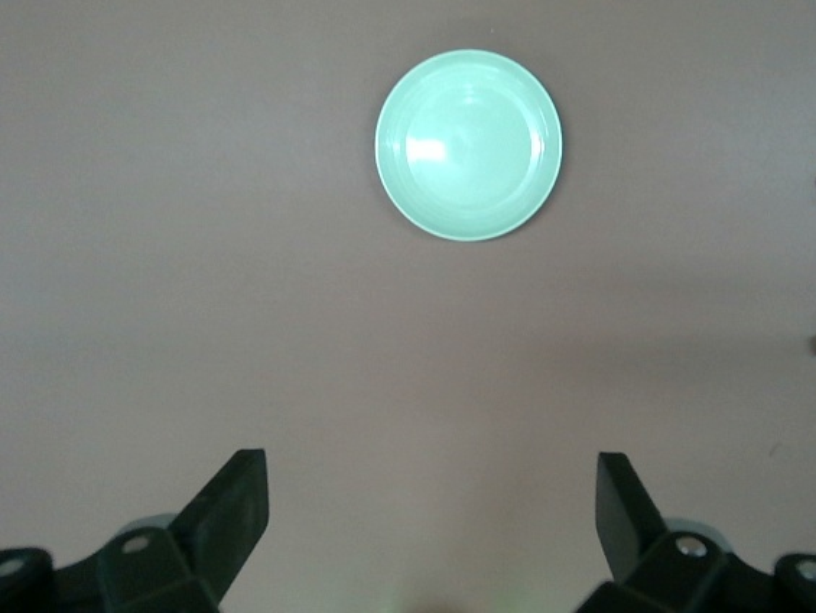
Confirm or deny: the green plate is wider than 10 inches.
No.
